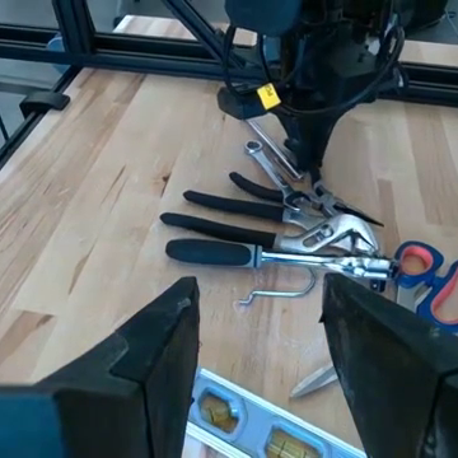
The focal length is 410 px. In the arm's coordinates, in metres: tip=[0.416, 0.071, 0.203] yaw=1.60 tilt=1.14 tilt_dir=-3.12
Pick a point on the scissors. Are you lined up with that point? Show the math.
Scissors: at (426, 290)
Spot straight below the gripper: below the picture
Offset right in the picture: about 0.166 m
Offset up in the picture: about 0.142 m
Picture right, in the arm's axes = (cos(yaw), sin(yaw)) = (cos(1.60), sin(1.60)) = (-0.029, 1.000)
Picture up, in the arm's axes = (-sin(yaw), cos(yaw)) = (-1.000, -0.029)
Move = offset right * picture right + offset up * picture up = 0.166 * (-0.029, 1.000) + 0.142 * (-1.000, -0.029) = (-0.147, 0.162) m
New position = tip + move = (0.416, 0.071) + (-0.147, 0.162) = (0.269, 0.233) m
Distance to move = sqrt((-0.147)^2 + 0.162^2) = 0.219 m
Lined up (within 0.02 m)? 0.219 >= 0.02, so no
